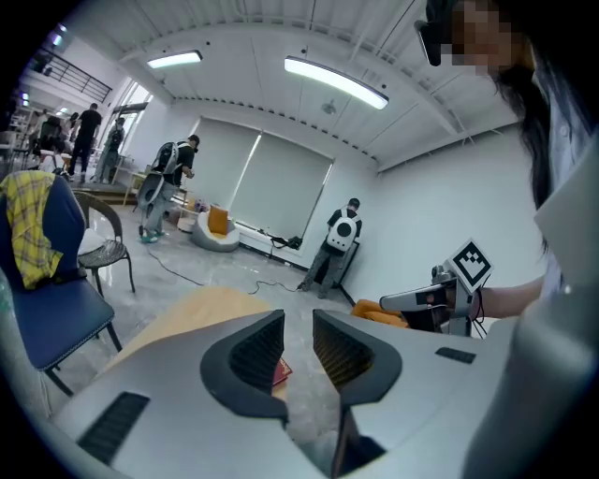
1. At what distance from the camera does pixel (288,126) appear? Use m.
Estimated at 2.46 m.
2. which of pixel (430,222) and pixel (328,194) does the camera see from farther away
My answer is pixel (328,194).
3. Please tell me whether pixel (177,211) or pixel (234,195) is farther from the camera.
I'd go with pixel (234,195).
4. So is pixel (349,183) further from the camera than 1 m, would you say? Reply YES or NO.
YES
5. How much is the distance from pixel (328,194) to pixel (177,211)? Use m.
Somewhere around 3.01 m.
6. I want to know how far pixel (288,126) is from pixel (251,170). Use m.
About 1.23 m apart.
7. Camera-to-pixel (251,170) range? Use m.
Close to 2.72 m.
